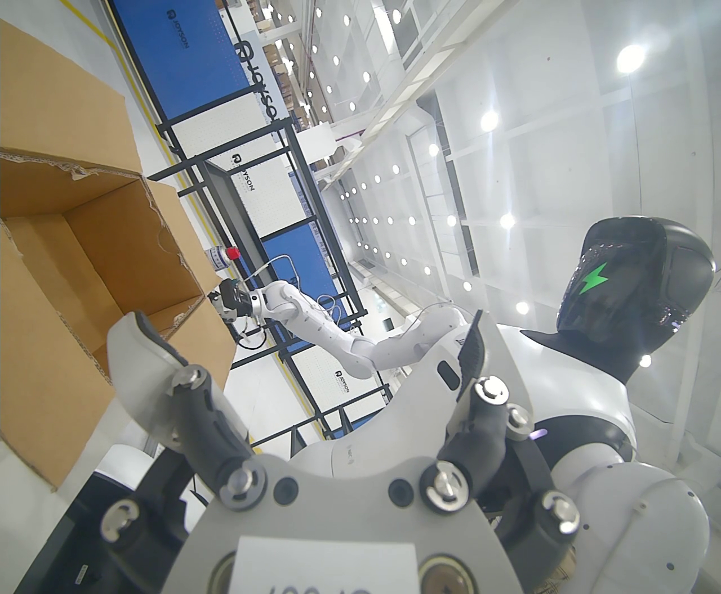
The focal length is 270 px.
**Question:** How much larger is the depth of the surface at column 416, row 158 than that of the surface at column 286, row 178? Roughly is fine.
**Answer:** 295 cm

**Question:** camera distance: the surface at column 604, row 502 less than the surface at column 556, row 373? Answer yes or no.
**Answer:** yes

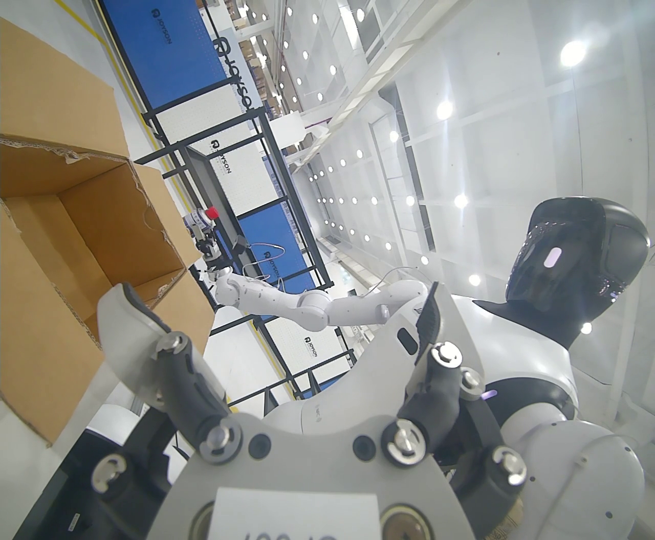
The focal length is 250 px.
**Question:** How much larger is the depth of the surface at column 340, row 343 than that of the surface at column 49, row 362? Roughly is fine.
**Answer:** 356 cm

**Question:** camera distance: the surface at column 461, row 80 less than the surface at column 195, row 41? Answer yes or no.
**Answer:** no

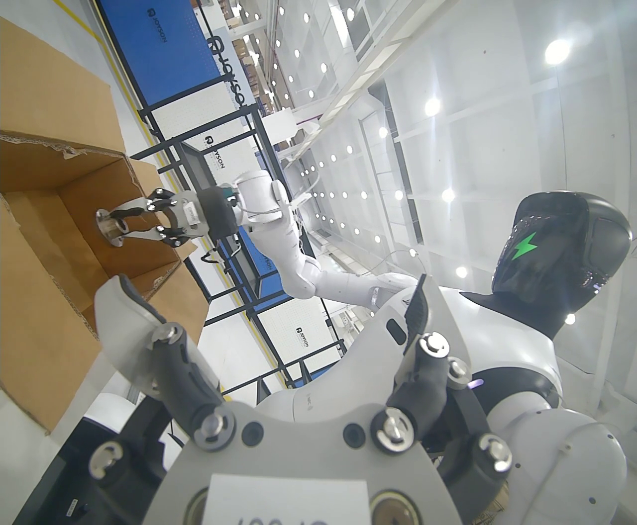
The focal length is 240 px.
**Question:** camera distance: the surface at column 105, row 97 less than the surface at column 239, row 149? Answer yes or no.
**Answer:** yes

